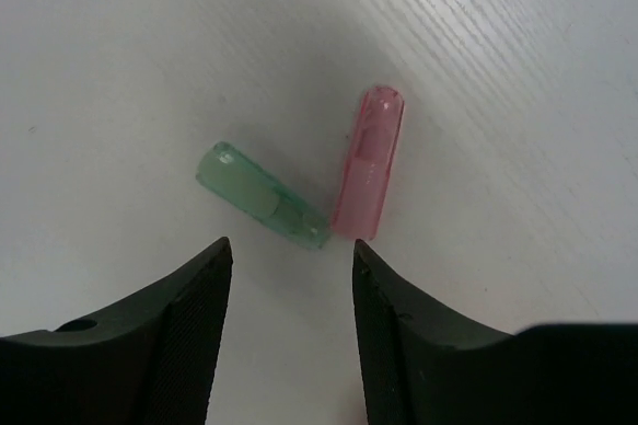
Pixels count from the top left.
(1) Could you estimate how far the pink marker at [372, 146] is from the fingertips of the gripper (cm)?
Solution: 9.5cm.
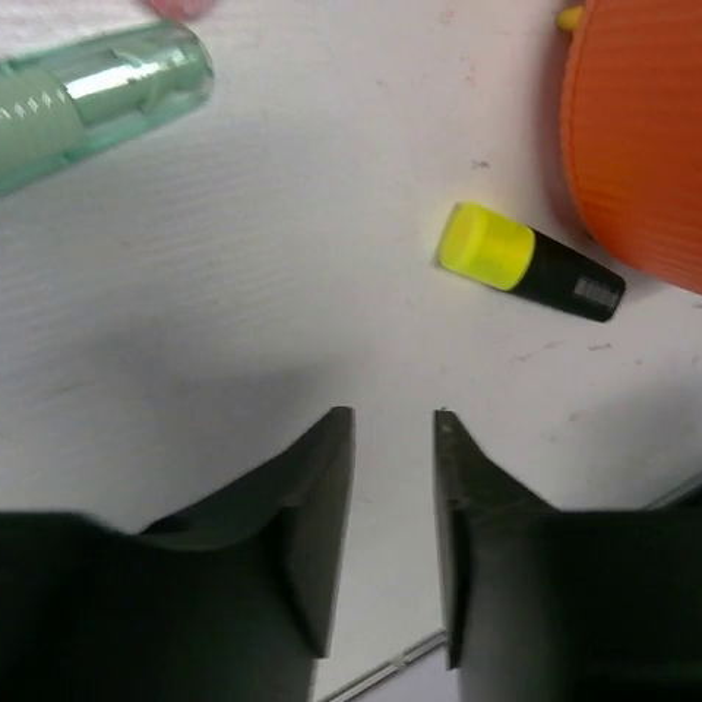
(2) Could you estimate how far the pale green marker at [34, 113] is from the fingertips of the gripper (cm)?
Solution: 11.4cm.
